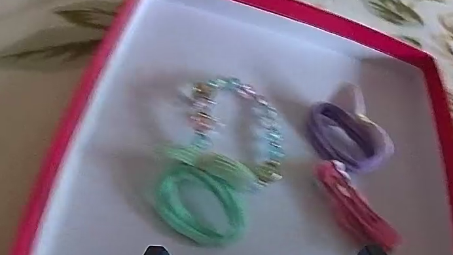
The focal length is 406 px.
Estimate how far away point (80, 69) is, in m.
0.207
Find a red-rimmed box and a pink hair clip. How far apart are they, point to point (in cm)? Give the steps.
Red-rimmed box: pixel (49, 173), depth ~ 14.7 cm
Pink hair clip: pixel (357, 210), depth ~ 20.6 cm
Gap across the image ~ 13.7 cm
Depth gap = 20.6 - 14.7 = 5.9 cm
Distance = sqrt(gap across the image**2 + depth gap**2) = sqrt(13.7**2 + 5.9**2) = 14.9 cm
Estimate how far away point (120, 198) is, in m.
0.178
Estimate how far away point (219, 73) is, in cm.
23.7
